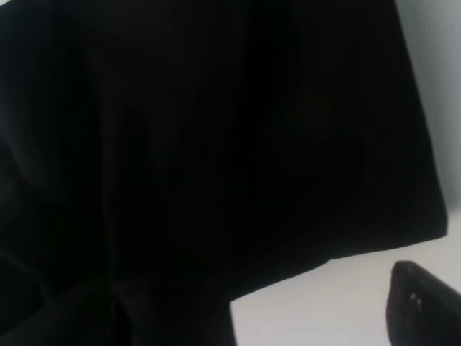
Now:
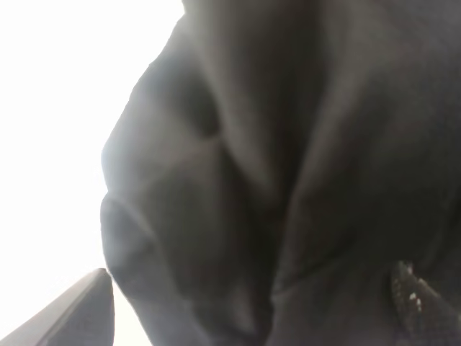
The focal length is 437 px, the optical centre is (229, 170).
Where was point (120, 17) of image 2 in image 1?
out of view
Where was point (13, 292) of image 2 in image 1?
out of view
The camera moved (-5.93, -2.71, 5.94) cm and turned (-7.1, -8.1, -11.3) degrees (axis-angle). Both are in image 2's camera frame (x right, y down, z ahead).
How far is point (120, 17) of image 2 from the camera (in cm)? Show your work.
In image 1: out of view, so can't triangulate
Depth ≈ 19.7 cm
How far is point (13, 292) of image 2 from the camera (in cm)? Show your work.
In image 1: out of view, so can't triangulate
Depth ≈ 25.9 cm
